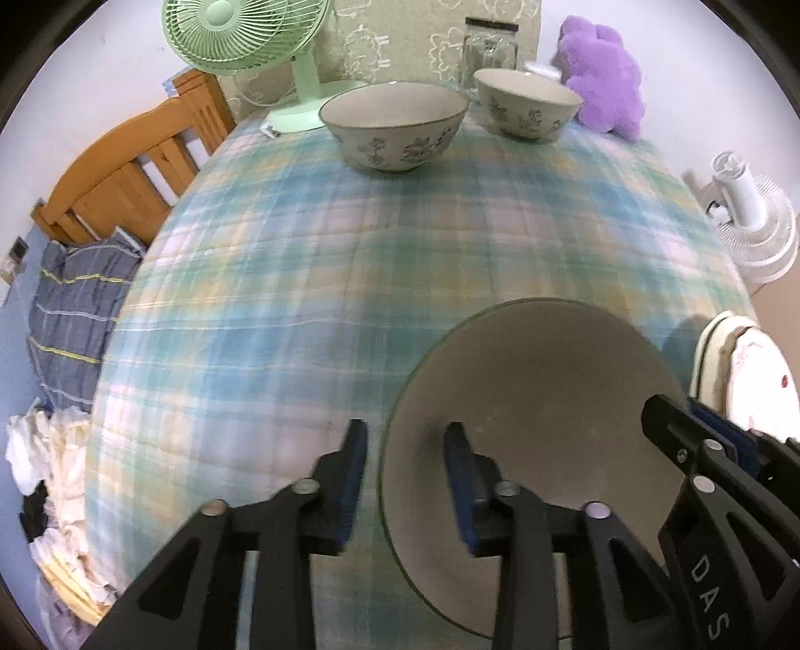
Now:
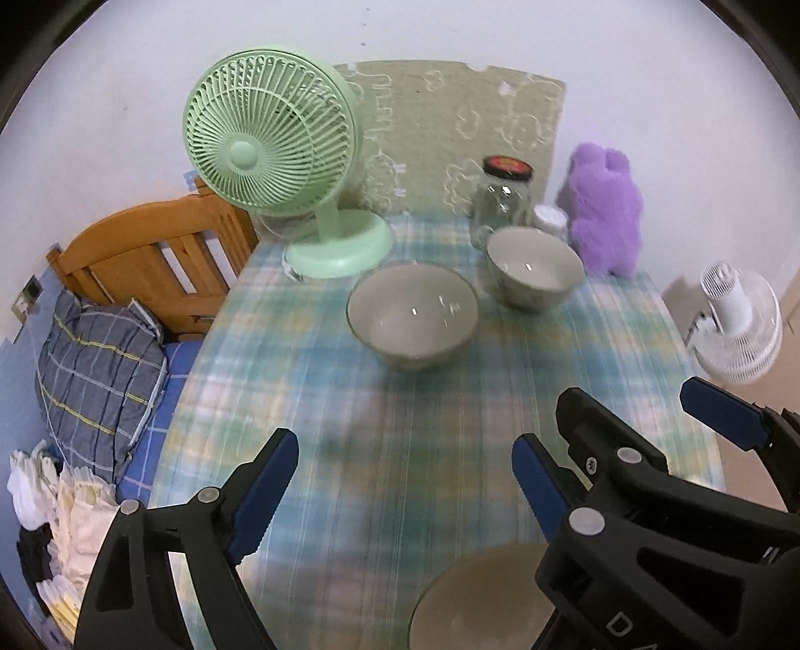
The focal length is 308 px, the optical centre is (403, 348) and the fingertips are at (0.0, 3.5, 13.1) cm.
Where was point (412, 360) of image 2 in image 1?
[393, 132]
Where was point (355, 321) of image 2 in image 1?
[330, 117]
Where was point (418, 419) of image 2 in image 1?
[405, 216]
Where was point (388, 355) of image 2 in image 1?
[367, 138]
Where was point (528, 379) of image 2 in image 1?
[534, 189]
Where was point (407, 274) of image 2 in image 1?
[387, 91]
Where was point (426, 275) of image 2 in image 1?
[409, 88]
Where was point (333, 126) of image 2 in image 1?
out of view
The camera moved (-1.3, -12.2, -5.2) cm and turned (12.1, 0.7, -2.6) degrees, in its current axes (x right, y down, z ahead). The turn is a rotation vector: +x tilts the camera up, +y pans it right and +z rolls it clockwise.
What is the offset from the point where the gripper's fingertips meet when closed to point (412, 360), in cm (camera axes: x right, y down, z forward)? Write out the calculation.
Same point in image 1: (393, 132)
Lens distortion: too large to triangulate
Depth by eye ~ 25.8 cm
Right of the camera = (x - centre x) * depth / focal length = (412 - 403) * 25.8 / 308 = 0.8 cm
Down from the camera = (y - centre y) * depth / focal length = (360 - 348) * 25.8 / 308 = 1.0 cm
Offset = (right, down, depth) - fingertips = (0.8, 1.0, 25.8) - (0.0, 3.5, 13.1) = (0.8, -2.5, 12.7) cm
Between the fingers? no
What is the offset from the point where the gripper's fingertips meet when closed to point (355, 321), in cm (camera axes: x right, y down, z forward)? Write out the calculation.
Same point in image 1: (330, 117)
Lens distortion: too large to triangulate
Depth by eye ~ 28.5 cm
Right of the camera = (x - centre x) * depth / focal length = (355 - 403) * 28.5 / 308 = -4.4 cm
Down from the camera = (y - centre y) * depth / focal length = (321 - 348) * 28.5 / 308 = -2.5 cm
Offset = (right, down, depth) - fingertips = (-4.4, -2.5, 28.5) - (0.0, 3.5, 13.1) = (-4.4, -6.0, 15.4) cm
Between the fingers? no
